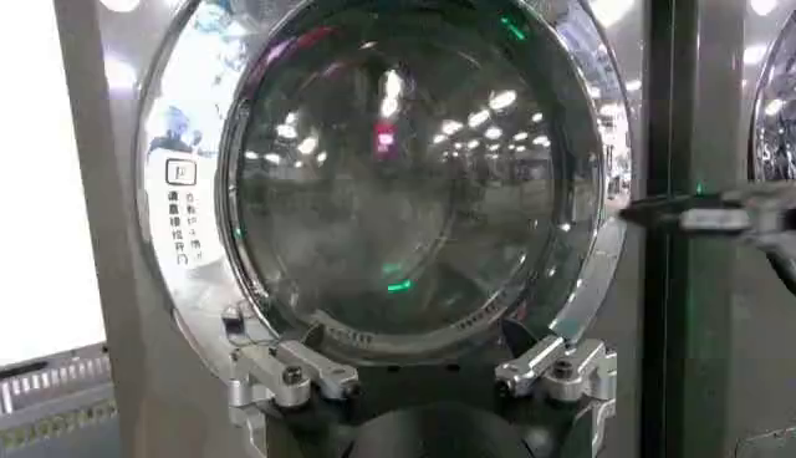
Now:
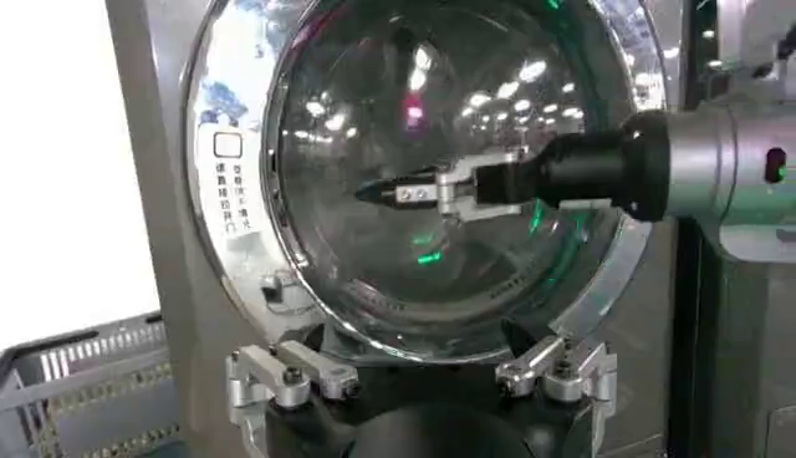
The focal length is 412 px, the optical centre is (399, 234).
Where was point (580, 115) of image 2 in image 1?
[548, 143]
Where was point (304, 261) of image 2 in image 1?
[261, 293]
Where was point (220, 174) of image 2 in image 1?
[172, 203]
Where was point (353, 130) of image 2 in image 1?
[323, 155]
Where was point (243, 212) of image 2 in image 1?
[196, 243]
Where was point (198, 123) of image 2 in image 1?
[149, 149]
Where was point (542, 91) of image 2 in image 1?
[512, 120]
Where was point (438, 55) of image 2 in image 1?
[409, 84]
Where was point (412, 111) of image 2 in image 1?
[382, 138]
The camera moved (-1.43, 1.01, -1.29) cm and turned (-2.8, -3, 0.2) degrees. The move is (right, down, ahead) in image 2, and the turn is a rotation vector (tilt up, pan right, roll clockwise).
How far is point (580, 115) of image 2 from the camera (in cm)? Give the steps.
Same point in image 1: (548, 143)
Lens distortion: small
Without the rotation = (548, 143) rotated by (2.8, 3, -0.2) degrees = (575, 119)
Disparity in x = 575 - 580 = -5 px, too small to triangulate
Depth by eye: about 46.8 cm
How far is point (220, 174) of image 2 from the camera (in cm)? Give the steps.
Same point in image 1: (172, 203)
Lens distortion: small
Without the rotation = (172, 203) rotated by (2.8, 3, -0.2) degrees = (198, 185)
Disparity in x = 198 - 220 = -22 px
Pixels from centre = 198 - 399 = -201 px
Depth = (focal length * move right - pixels from centre * move ahead) / disparity = (412 * (-1.43) - (-201) * (-1.29)) / (-22) = (-589.16 - 259.29) / (-22) = -848.45 / (-22) = 38.6 cm
